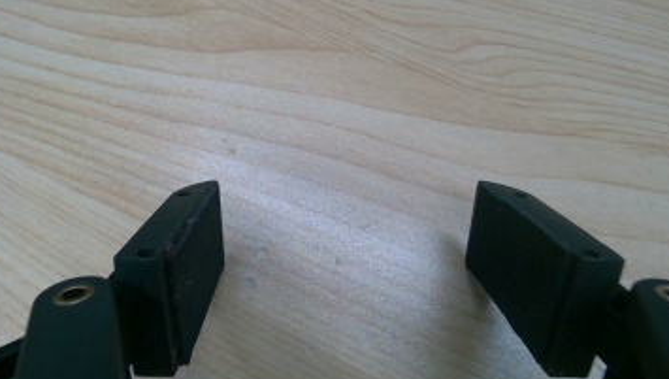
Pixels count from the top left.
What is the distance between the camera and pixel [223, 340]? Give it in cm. 9.3 cm
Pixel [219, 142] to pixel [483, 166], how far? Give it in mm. 77 mm
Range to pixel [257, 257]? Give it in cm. 10.3 cm
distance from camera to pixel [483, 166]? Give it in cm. 12.0 cm
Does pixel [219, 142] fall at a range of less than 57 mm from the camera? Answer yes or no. no
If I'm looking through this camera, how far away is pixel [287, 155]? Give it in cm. 11.8 cm
